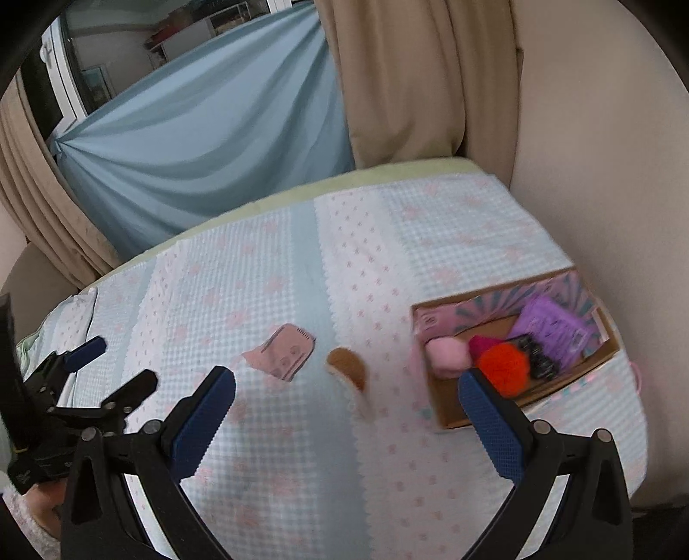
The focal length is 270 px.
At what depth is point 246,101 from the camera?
0.653 meters

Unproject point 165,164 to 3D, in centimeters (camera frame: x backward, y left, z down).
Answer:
(-71.9, 65.7, -46.6)

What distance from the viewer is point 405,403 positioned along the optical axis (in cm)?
35.4

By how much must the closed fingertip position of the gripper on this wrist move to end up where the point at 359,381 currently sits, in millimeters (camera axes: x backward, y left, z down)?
(-240, -19, 92)

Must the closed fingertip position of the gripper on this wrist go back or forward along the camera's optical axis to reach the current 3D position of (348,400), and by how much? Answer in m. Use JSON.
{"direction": "forward", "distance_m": 0.245}

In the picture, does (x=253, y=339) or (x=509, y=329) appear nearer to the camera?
(x=509, y=329)

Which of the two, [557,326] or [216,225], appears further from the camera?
[216,225]

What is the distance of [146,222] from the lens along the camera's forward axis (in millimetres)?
859

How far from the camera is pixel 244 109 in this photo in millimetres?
672

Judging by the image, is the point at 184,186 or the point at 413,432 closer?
the point at 413,432

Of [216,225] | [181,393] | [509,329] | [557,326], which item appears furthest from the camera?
[216,225]

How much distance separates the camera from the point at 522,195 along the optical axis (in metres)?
0.694

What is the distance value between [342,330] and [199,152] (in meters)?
0.812

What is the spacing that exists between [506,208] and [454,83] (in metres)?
0.383

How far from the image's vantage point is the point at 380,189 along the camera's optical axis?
0.640m

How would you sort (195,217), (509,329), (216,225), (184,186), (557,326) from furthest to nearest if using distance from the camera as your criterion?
(195,217), (184,186), (216,225), (509,329), (557,326)

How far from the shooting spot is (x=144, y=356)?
48.5 cm

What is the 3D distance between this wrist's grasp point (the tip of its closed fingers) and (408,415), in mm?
270

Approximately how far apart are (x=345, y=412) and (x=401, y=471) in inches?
4.83

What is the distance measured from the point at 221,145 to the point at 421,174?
66.9cm

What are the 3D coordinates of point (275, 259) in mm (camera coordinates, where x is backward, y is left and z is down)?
(-572, 155, -73)

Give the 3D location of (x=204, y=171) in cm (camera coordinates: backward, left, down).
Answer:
(-79.6, 51.5, -44.1)

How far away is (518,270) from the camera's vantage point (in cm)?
43.0

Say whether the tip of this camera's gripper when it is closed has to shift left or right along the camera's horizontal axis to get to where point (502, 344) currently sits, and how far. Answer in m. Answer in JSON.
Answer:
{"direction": "right", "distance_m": 0.191}

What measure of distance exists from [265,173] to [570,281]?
96.4 centimetres

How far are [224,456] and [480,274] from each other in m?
0.549

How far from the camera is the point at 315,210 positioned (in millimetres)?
638
